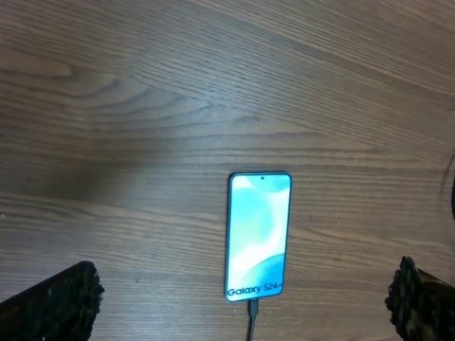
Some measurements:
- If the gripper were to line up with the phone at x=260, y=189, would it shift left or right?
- Right
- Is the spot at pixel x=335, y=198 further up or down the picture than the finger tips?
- Up
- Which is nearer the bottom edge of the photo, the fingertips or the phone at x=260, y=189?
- The fingertips
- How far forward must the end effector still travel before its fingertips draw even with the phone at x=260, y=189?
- 0.238 metres
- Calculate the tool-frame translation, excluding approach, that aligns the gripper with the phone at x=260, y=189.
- Right: 0.011 metres, then down: 0.103 metres
